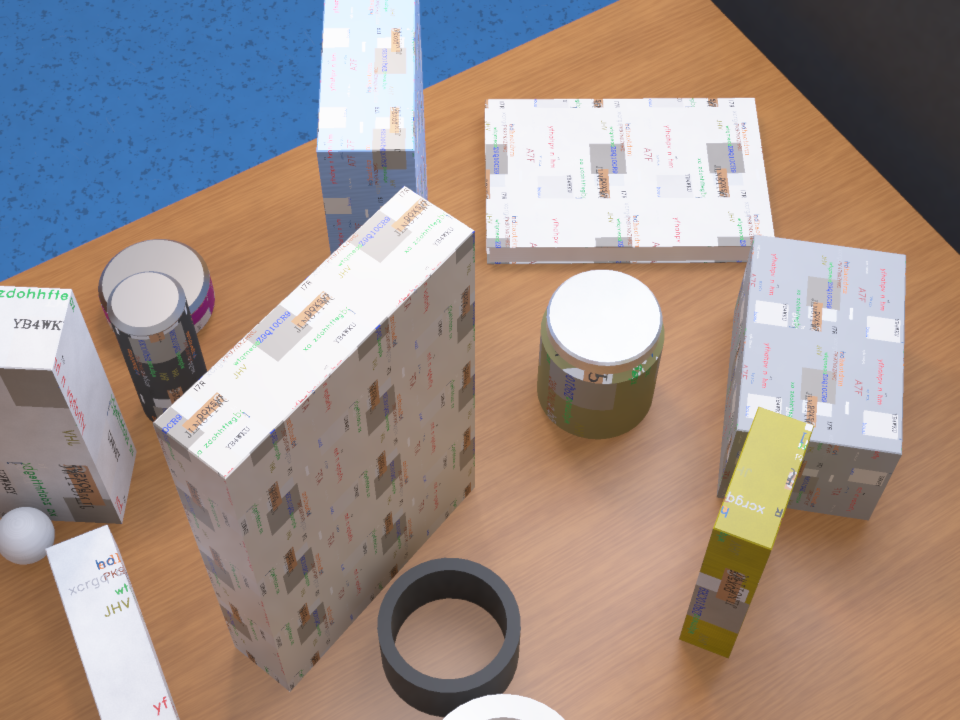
In this image, which is closer: the box located at 333,436 or the can located at 156,338? Reply in plain English.

The box is closest.

How far away does the spot at 354,219 sit from the point where this was shot? Answer in millimeters. Reply in plain English.

913 mm from the camera.

I want to know how far the spot at 741,358 is from the jar located at 599,354. Answer in millimeters. Reply in plain English.

Close to 102 mm.

camera to the spot at 491,324 longer than camera to the spot at 81,636? (yes/no)

yes

please estimate depth for the jar located at 599,354
Answer in millimeters. Reply in plain English.

It's about 1015 mm away.

How far does the camera sit from the spot at 115,494? Answer in millimeters. Reply in plain English.

I'd say 1039 mm.

how far is the box located at 333,436 from the can located at 156,338 in real life
Answer in millimeters. Reply in plain English.

Roughly 234 mm.

how far away is the spot at 858,586 from the camera in this shot
Answer in millimeters. Reply in plain English.

About 1037 mm from the camera.

